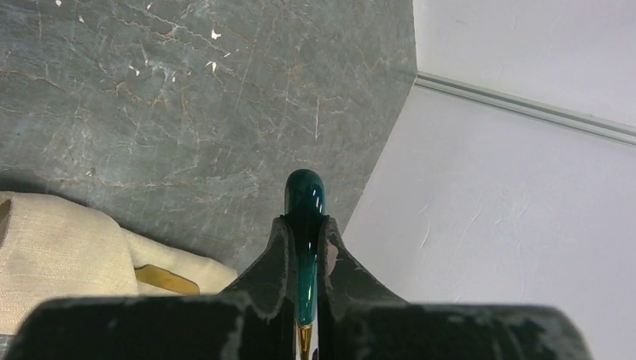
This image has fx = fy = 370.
Distance (the gold knife at 166,278, the point at 223,316) (centimeters):
32.5
Distance (the point at 213,84, the point at 483,153) (centimeters):
69.4
Distance (the point at 241,2, the point at 499,55) (centimeters):
61.1
Distance (the point at 506,93, the point at 418,66) (centimeters):
20.8
